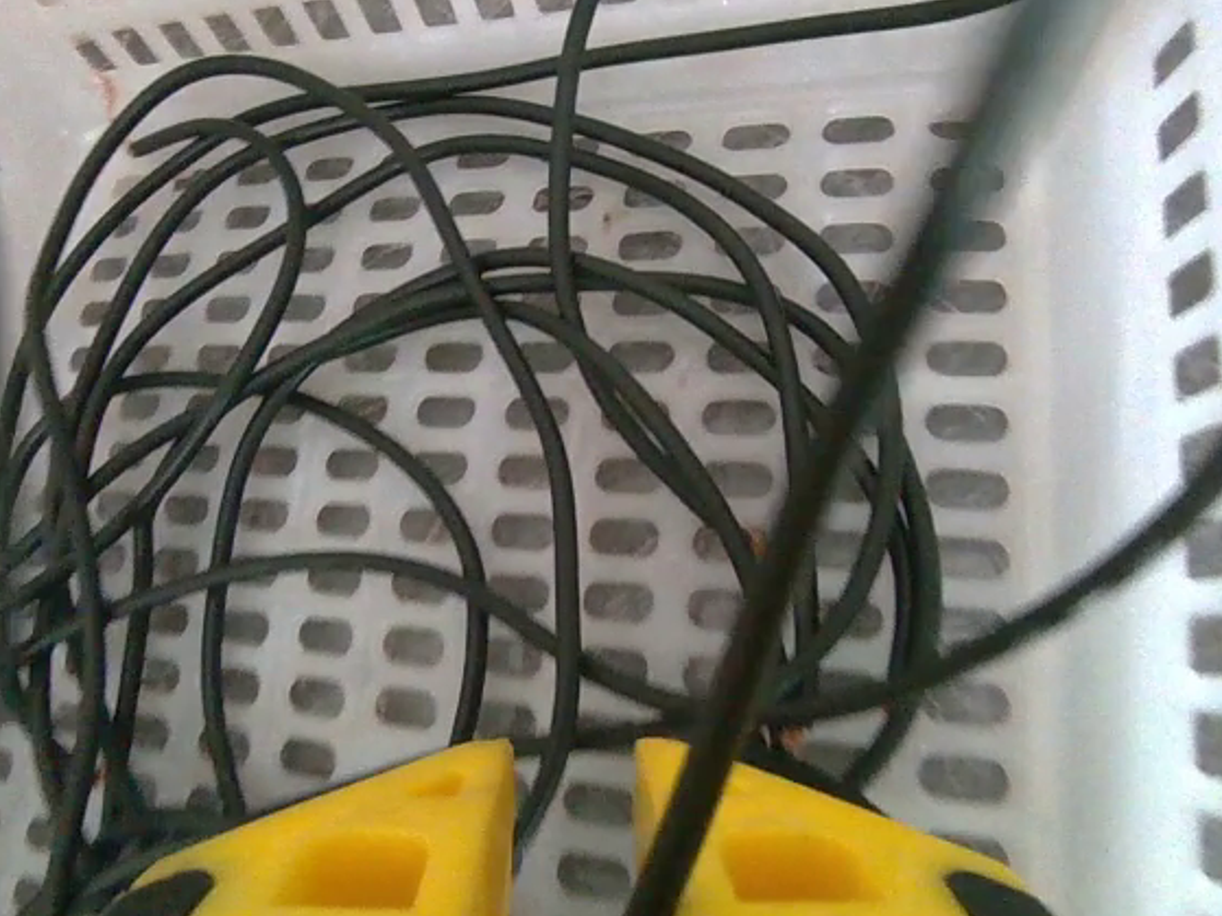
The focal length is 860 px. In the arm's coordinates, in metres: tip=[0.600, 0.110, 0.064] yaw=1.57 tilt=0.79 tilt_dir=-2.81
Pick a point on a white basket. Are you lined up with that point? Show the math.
White basket: pixel (1074, 374)
Spot straight below the gripper: (619, 771)
Error right in the picture: about 0.060 m
Error up in the picture: about 0.049 m
Picture right, in the arm's axes = (cos(yaw), sin(yaw)) = (cos(1.57), sin(1.57)) = (0.001, 1.000)
Picture up, in the arm's axes = (-sin(yaw), cos(yaw)) = (-1.000, 0.001)
Move = error right * picture right + error up * picture up = 0.060 * (0.001, 1.000) + 0.049 * (-1.000, 0.001) = (-0.049, 0.060) m
Target = tip + move = (0.600, 0.110) + (-0.049, 0.060) = (0.551, 0.170) m
Distance to move = sqrt((-0.049)^2 + 0.060^2) = 0.077 m
Lined up (within 0.02 m)? 0.077 >= 0.02, so no
